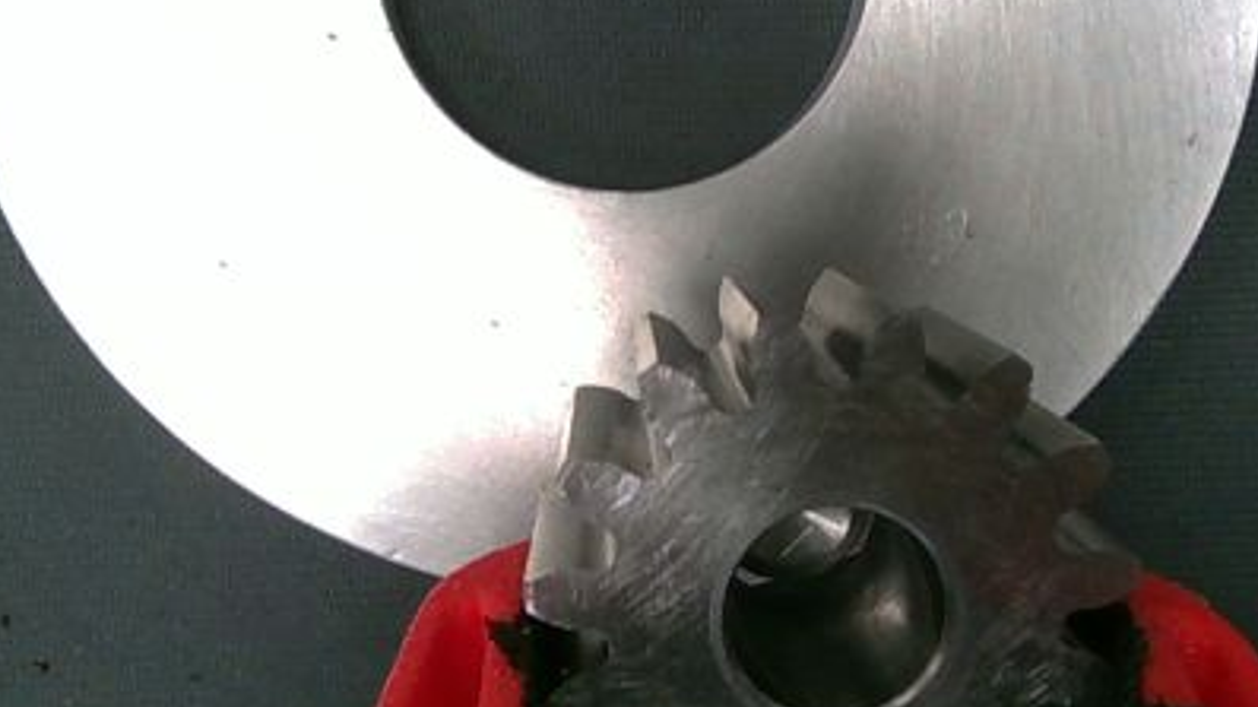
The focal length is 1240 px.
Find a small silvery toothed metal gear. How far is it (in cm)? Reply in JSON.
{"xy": [815, 556], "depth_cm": 9.4}
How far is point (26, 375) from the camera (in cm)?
13.0
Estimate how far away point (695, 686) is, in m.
0.081
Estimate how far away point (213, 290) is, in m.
0.125
